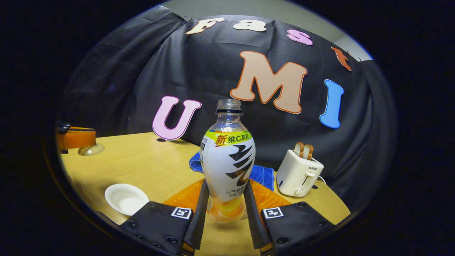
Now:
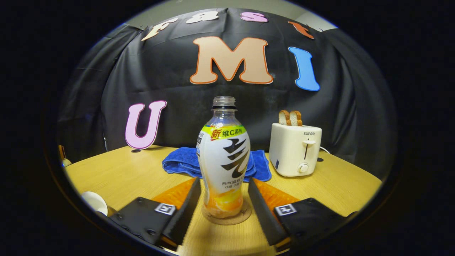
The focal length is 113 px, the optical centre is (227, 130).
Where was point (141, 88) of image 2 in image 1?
[179, 83]
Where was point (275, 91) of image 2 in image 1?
[300, 121]
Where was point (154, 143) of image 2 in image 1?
[181, 138]
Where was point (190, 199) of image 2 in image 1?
on the gripper
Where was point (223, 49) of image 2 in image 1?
[266, 71]
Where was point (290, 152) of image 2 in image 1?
[293, 177]
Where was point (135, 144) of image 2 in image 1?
[162, 134]
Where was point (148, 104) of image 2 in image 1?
[182, 100]
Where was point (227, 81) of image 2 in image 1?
[262, 103]
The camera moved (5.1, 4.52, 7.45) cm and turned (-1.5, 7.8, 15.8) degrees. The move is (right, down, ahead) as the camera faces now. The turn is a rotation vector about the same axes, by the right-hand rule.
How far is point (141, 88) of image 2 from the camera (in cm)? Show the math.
Same point in image 1: (179, 83)
Lens distortion: too large to triangulate
Estimated depth ≈ 47.5 cm
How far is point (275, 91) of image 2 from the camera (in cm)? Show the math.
Same point in image 1: (300, 121)
Lens distortion: too large to triangulate
Estimated depth ≈ 43.8 cm
